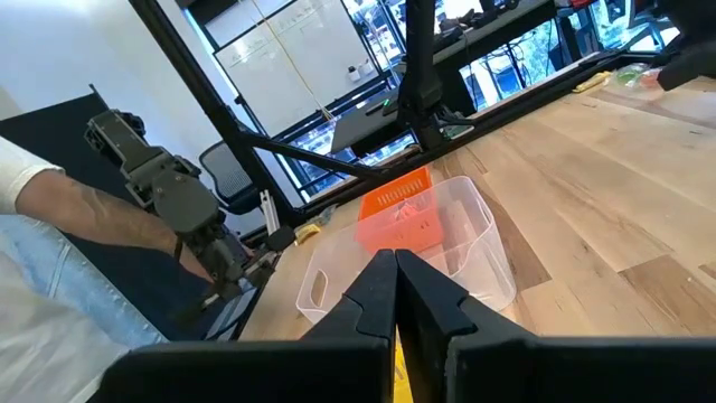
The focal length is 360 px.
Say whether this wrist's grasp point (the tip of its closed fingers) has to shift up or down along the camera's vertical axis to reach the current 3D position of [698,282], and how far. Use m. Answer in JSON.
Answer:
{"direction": "down", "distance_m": 0.037}

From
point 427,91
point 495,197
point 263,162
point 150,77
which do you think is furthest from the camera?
point 150,77

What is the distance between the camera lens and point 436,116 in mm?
741

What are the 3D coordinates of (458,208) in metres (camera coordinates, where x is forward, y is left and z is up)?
(0.417, -0.105, -0.007)

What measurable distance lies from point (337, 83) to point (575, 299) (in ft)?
10.204

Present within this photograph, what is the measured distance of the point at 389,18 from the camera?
9.583 ft

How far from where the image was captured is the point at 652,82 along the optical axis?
538 millimetres

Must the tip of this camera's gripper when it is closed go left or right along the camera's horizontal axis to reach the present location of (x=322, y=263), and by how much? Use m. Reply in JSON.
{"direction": "left", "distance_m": 0.062}

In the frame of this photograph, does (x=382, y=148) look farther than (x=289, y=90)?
No

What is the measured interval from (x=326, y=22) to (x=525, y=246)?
3.048 m

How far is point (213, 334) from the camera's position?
537mm

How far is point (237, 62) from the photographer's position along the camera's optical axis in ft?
10.375

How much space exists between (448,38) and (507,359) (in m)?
1.157

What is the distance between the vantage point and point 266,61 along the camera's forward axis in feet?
10.282

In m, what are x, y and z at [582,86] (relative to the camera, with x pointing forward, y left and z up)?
(0.662, -0.395, 0.213)

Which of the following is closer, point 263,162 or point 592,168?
point 592,168

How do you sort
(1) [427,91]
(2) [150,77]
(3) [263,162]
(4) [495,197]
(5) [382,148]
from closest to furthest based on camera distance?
1. (4) [495,197]
2. (1) [427,91]
3. (3) [263,162]
4. (5) [382,148]
5. (2) [150,77]

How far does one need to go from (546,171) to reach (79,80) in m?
3.045

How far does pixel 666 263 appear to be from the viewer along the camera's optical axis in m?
0.274

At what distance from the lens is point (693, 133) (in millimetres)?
391

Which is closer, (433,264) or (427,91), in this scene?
(433,264)

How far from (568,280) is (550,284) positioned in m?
0.015

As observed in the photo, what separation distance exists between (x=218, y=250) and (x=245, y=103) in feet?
10.478

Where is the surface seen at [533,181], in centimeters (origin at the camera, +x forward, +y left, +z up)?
(47.6, -21.8, 2.8)

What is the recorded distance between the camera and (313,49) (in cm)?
306.1

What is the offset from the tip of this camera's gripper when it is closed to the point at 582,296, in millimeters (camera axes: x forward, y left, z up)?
(178, -161, -55)

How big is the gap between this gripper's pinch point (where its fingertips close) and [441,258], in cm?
33.2
